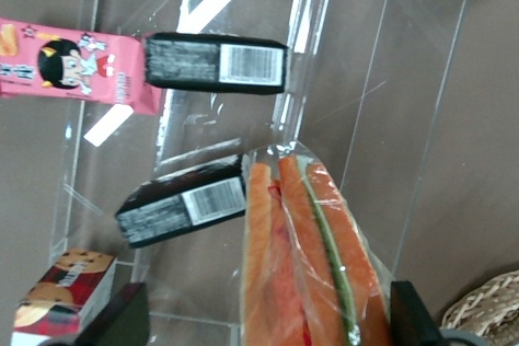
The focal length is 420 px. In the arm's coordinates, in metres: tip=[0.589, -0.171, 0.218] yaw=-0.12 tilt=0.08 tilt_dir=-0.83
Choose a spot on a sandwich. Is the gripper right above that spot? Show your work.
Sandwich: at (312, 284)
Spot straight below the gripper: (272, 286)
Error right in the picture ≈ 0.015 m
Error up in the picture ≈ 0.005 m
Picture right, in the arm's axes = (cos(yaw), sin(yaw)) = (cos(-0.12), sin(-0.12)) = (0.993, -0.120)
Picture up, in the arm's axes = (-sin(yaw), cos(yaw)) = (0.120, 0.993)
Move = error right × picture right + error up × picture up = 0.015 × (0.993, -0.120) + 0.005 × (0.120, 0.993) = (0.015, 0.003) m
Goal = tip + move = (0.589, -0.171) + (0.015, 0.003) = (0.604, -0.168) m
Distance to move = √(0.015² + 0.003²) = 0.015 m
Lined up (within 0.02 m)? 0.015 < 0.02, so yes
